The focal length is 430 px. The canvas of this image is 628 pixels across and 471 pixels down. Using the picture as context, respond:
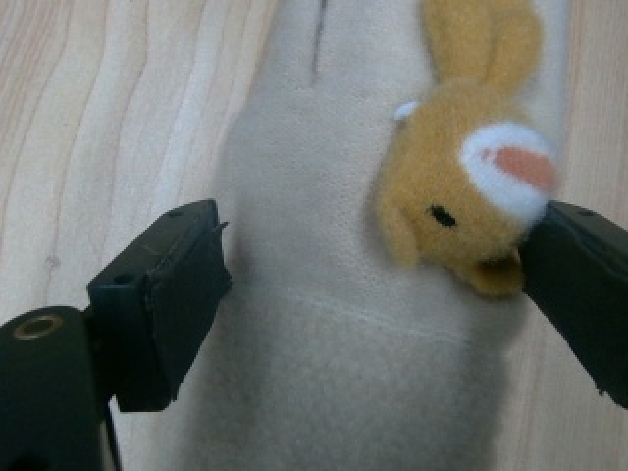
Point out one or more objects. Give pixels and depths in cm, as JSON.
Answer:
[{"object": "plush", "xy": [460, 183], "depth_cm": 8.0}]

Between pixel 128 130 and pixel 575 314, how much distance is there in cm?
13.6

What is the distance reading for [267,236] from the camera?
90 mm

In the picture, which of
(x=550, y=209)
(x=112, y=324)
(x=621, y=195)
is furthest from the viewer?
(x=621, y=195)

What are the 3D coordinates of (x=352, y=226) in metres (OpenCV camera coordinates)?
(0.007, -0.002, 0.080)

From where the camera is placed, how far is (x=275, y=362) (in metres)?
0.084

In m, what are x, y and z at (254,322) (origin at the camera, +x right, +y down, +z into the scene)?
(-0.012, 0.018, 0.089)

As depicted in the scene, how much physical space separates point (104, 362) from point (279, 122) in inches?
2.28

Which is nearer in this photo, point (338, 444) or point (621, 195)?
point (338, 444)

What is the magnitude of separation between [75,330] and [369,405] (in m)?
0.050

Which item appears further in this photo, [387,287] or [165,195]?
[165,195]

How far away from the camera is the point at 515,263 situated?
0.088 meters

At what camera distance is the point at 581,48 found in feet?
0.472

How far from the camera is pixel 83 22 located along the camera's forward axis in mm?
150

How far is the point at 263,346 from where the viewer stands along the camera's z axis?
8.6 cm

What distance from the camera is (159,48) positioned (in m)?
0.147

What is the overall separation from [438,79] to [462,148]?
0.082 feet

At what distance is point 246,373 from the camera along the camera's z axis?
0.088 metres
